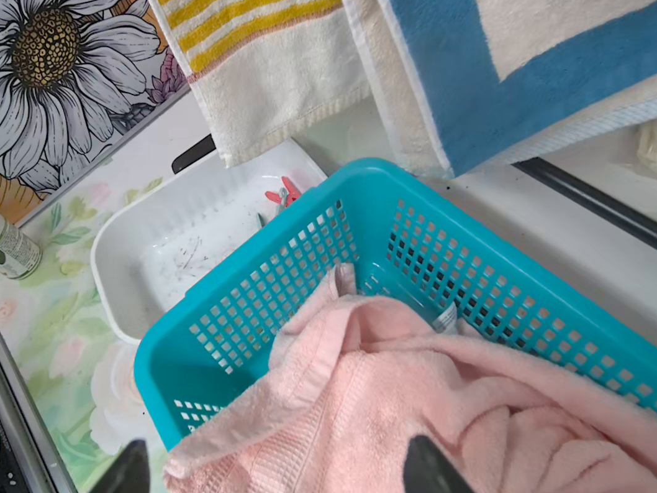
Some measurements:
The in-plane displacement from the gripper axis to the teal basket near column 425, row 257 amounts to 12.7 cm right and 10.5 cm down.
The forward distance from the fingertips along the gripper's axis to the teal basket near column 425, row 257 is 24.9 cm.
